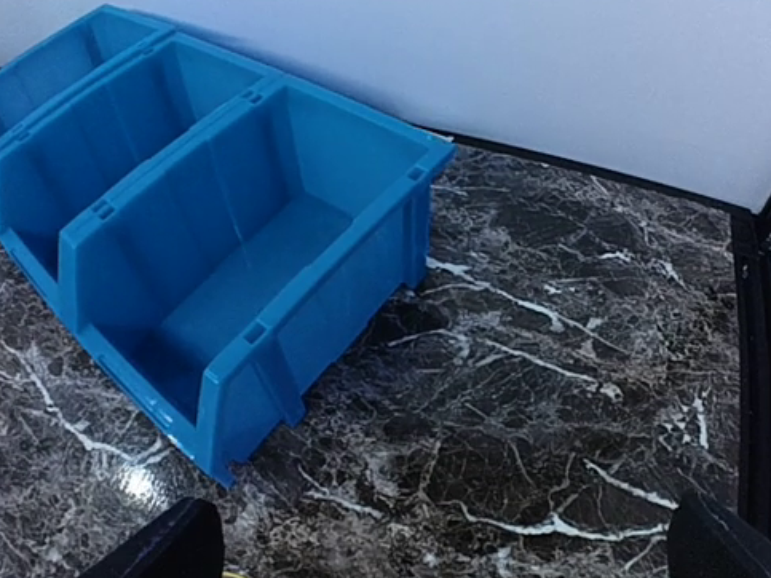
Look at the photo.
Q1. Say right or left: where are the gripper jaws relative to the three-compartment bin @ (211,213) in the photo?
A1. right

Q2. With the gripper held fixed, is a leftward move what the blue bin @ (232,265) needs to line up with it? Return a boolean.
A2. false

